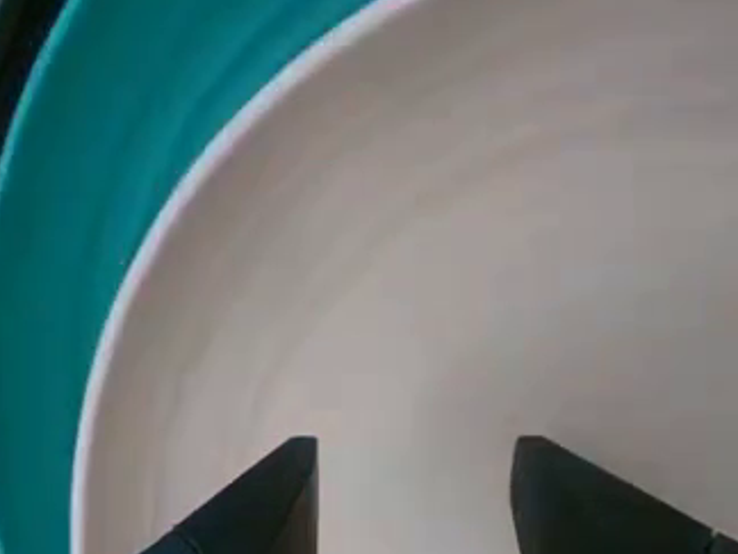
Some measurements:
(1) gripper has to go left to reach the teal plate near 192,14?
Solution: Yes
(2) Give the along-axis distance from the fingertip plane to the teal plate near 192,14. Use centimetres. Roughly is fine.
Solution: 6
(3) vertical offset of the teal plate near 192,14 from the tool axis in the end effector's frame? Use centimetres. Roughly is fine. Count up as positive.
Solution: 7
